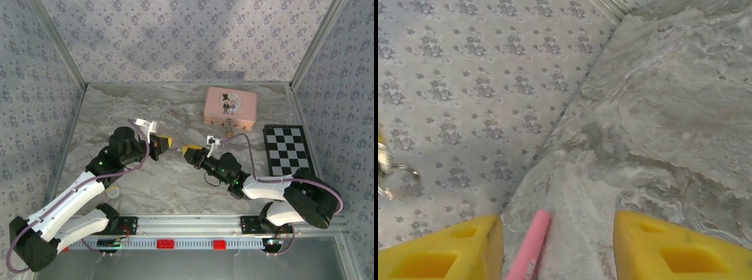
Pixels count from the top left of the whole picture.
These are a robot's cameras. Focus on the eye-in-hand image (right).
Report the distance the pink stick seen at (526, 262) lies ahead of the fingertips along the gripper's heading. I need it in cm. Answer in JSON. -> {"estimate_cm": 23.0}
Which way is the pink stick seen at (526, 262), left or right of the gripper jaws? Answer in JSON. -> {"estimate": "left"}
